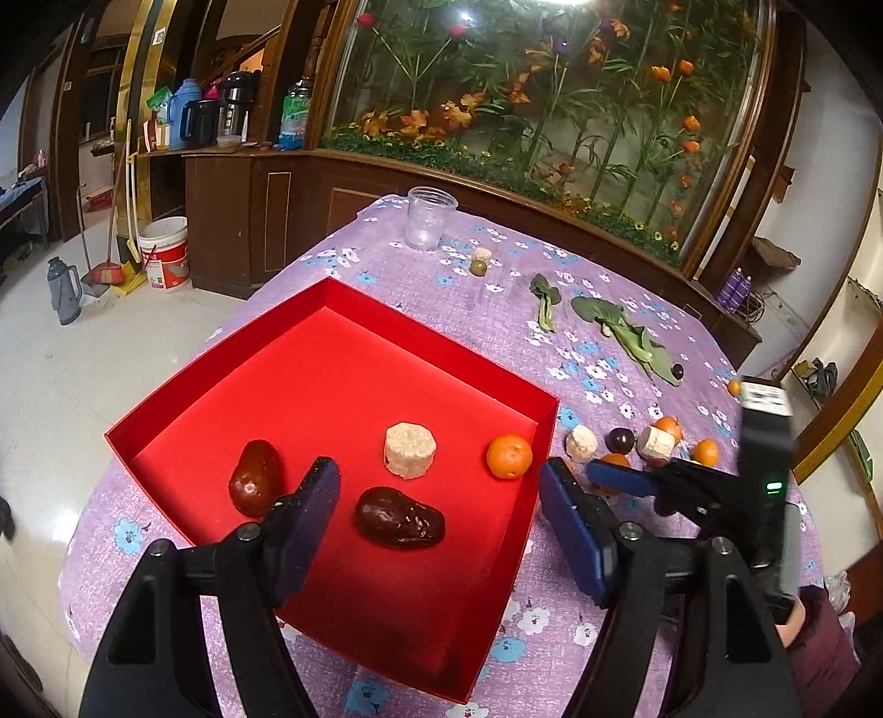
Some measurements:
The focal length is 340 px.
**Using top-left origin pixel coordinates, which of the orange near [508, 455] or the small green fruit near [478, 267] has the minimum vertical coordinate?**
the small green fruit

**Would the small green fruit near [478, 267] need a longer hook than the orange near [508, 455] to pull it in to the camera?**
yes

